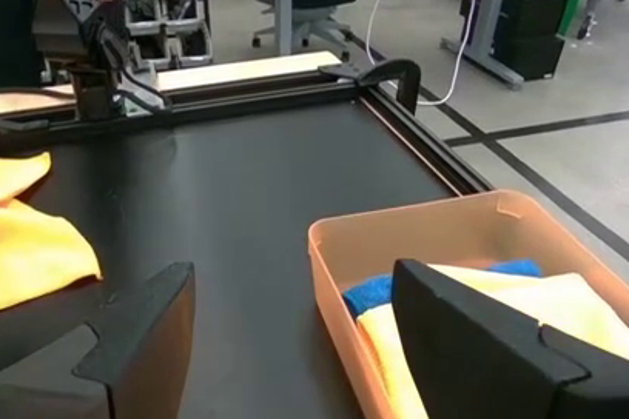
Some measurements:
Operator: How far should you strafe to line up with the yellow towel at 558,299? (Unit: m)
Robot: right: 0.194
Operator: How deep is the yellow towel at 558,299 relative to the fingertips, in the gripper's pointing direction? (Unit: m) Just the number.
Robot: 0.180
